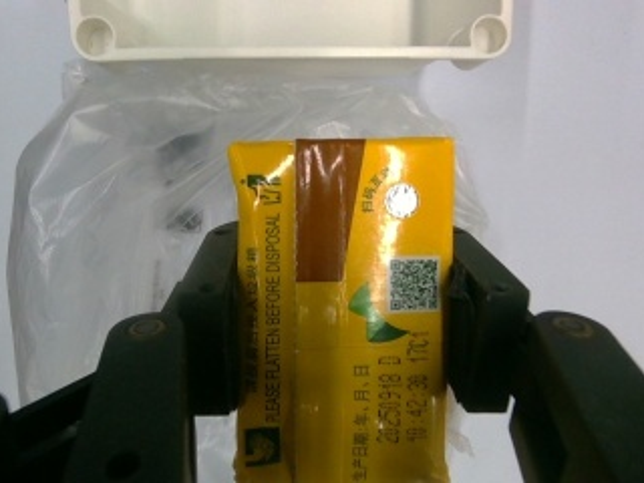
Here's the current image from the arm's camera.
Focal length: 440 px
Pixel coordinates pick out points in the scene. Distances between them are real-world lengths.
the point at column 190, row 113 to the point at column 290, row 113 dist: 0.050m
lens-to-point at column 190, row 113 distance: 0.206m
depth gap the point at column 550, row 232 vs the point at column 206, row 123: 0.078m
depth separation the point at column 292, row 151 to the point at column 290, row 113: 0.143m
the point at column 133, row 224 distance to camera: 0.258m
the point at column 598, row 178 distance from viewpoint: 0.289m
